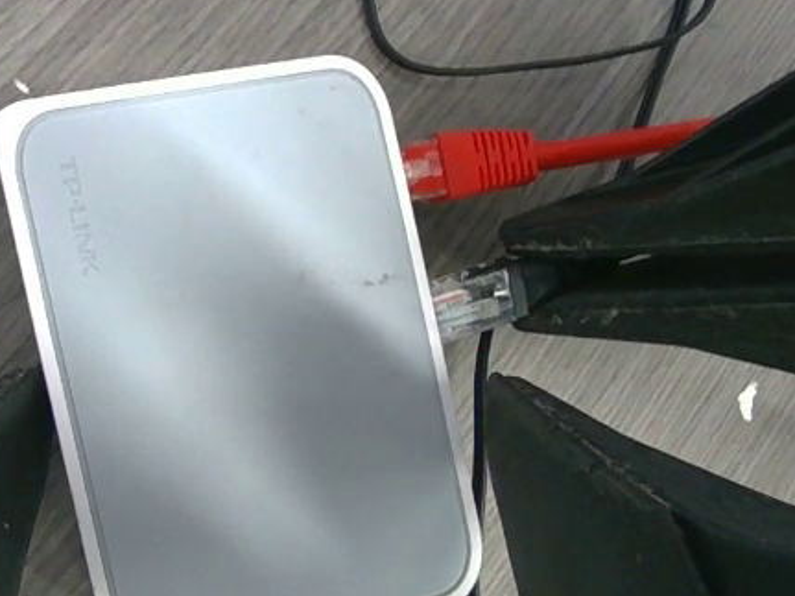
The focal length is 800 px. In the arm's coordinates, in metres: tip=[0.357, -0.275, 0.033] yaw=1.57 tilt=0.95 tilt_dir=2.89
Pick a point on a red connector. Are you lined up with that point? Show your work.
Red connector: pixel (469, 163)
Going straight down, the gripper lands at: (268, 388)
Gap right in the picture ~ 0.039 m
Gap up in the picture ~ 0.043 m
Picture right, in the arm's axes = (cos(yaw), sin(yaw)) = (cos(1.57), sin(1.57)) = (0.001, 1.000)
Picture up, in the arm's axes = (-sin(yaw), cos(yaw)) = (-1.000, 0.001)
Move = gap right * picture right + gap up * picture up = 0.039 * (0.001, 1.000) + 0.043 * (-1.000, 0.001) = (-0.043, 0.039) m
Target = tip + move = (0.357, -0.275) + (-0.043, 0.039) = (0.314, -0.236) m
Distance to move = sqrt((-0.043)**2 + 0.039**2) = 0.058 m
Lined up (within 0.02 m)? 0.058 >= 0.02, so no
